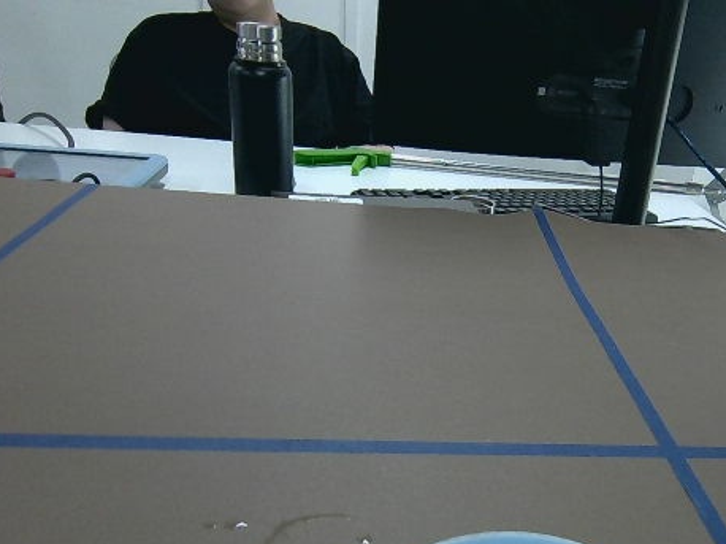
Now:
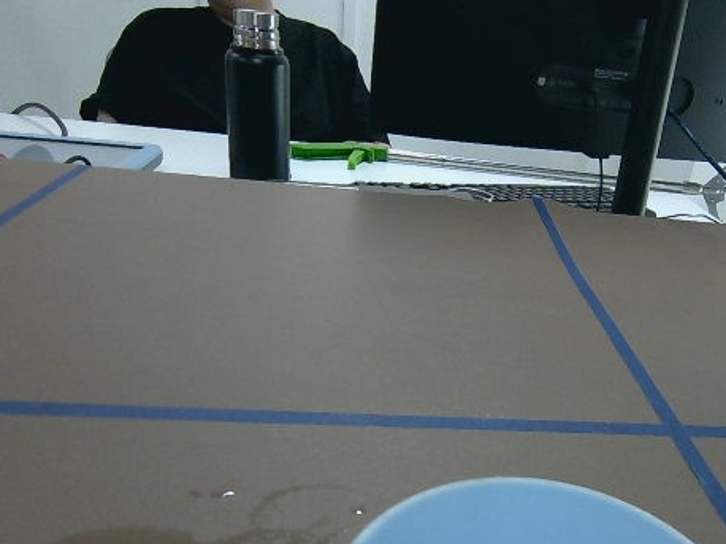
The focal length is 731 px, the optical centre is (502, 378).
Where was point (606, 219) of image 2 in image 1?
[606, 230]
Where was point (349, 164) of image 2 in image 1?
[352, 170]
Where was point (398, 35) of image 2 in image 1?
[399, 49]
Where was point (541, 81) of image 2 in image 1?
[541, 91]
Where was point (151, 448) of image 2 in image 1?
[166, 479]
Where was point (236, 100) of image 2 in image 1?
[241, 114]
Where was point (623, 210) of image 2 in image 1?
[623, 219]
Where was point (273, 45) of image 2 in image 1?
[276, 57]
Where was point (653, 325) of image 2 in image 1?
[652, 342]
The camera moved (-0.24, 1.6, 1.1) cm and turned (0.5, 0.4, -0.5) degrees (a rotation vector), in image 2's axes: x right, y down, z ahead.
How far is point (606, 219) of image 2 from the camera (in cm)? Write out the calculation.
In image 1: (606, 230)
Lens distortion: small
Without the rotation = (606, 230) rotated by (-0.5, -0.4, 0.5) degrees = (602, 238)
Disparity in y = 238 - 219 = 19 px
Pixels from centre = 238 - 378 = -140 px
Depth = (focal length · move down - pixels from centre · move ahead) / disparity = (731 · 1.6 - (-140) · 1.1) / 19 = (1169.6 - (-154)) / 19 = 1323.6 / 19 = 69.7 cm
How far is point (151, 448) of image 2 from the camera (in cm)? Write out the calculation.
In image 1: (166, 479)
Lens distortion: small
Without the rotation = (166, 479) rotated by (-0.5, -0.4, 0.5) degrees = (158, 483)
Disparity in y = 483 - 448 = 35 px
Pixels from centre = 483 - 378 = 105 px
Depth = (focal length · move down - pixels from centre · move ahead) / disparity = (731 · 1.6 - 105 · 1.1) / 35 = (1169.6 - 115.5) / 35 = 1054.1 / 35 = 30.1 cm
